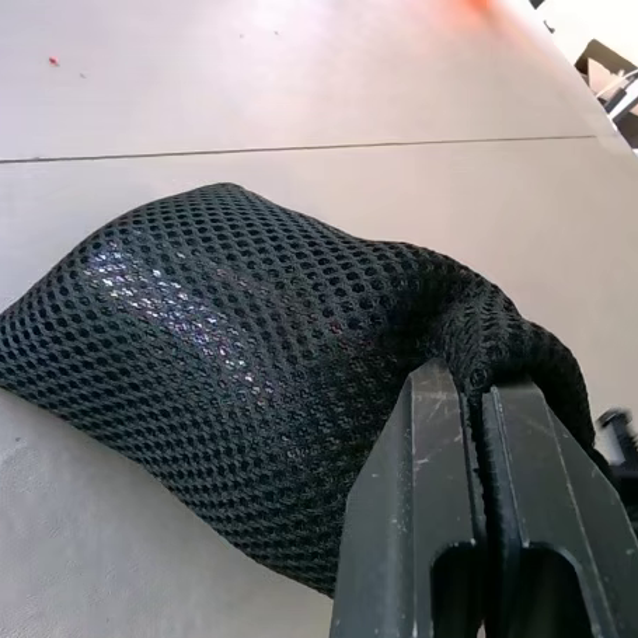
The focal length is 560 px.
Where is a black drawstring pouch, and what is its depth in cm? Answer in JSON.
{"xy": [229, 380], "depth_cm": 12.0}
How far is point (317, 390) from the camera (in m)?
0.112
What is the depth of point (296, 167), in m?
0.269
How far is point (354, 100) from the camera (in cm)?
33.1
